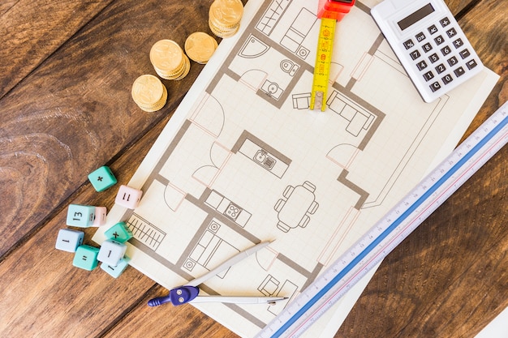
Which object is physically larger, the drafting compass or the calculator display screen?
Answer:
Out of the calculator display screen and the drafting compass, the one that is bigger in person is the drafting compass.
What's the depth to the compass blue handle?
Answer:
The compass blue handle appears at a camera distance of 39.0cm.
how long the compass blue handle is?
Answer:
Tip to tip, the compass blue handle measures about 3.9cm.
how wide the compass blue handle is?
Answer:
Side to side, the width of the compass blue handle is about 1.3cm.
